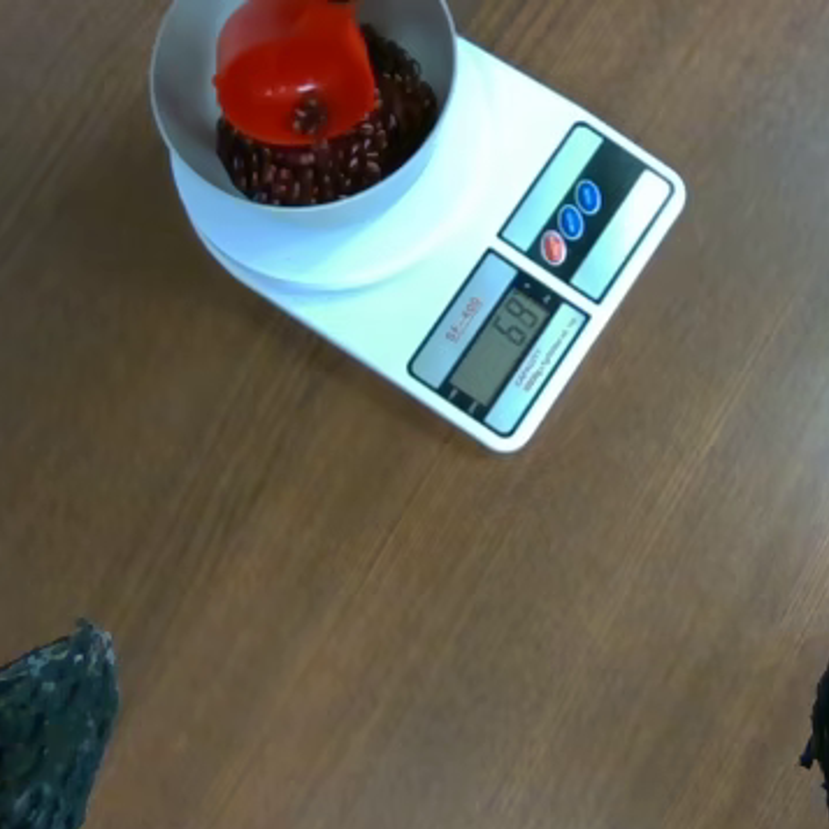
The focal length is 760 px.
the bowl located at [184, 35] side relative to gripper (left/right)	Left
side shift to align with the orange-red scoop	0.07 m left
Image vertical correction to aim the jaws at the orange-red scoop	Up
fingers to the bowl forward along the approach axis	0.27 m
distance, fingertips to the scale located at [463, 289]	0.26 m
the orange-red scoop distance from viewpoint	0.29 m
